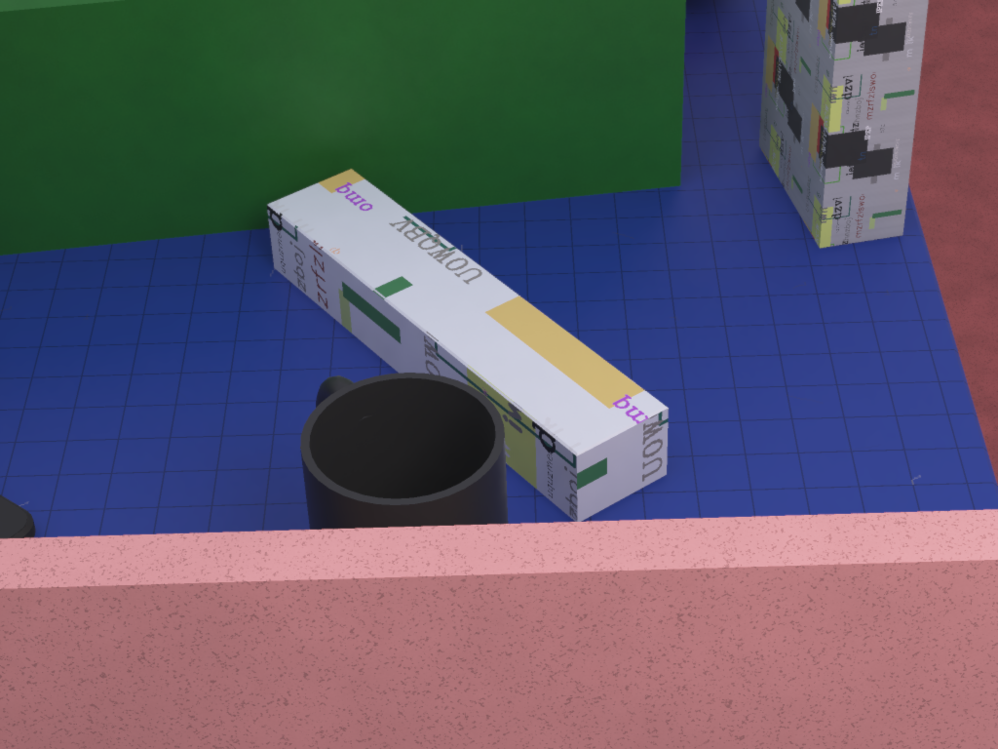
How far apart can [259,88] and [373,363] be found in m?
0.133

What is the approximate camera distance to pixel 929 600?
579 millimetres

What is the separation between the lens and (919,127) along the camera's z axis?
8.756ft

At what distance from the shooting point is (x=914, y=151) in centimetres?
262.5

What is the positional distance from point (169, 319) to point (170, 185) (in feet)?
0.220

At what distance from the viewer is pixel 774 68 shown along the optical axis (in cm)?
94.7

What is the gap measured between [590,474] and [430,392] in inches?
3.51

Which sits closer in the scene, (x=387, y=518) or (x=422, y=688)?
(x=422, y=688)

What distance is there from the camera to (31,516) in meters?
0.793

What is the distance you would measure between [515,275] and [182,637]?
363 mm

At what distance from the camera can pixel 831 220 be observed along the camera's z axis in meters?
0.915

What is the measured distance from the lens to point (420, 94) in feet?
3.010

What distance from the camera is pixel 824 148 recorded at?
896mm

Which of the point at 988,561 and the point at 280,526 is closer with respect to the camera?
the point at 988,561

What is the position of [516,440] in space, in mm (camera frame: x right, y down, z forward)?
(7, 25, 803)

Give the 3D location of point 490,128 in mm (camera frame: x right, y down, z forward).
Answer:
(-4, -109, 933)

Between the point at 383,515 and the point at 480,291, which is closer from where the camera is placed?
the point at 383,515
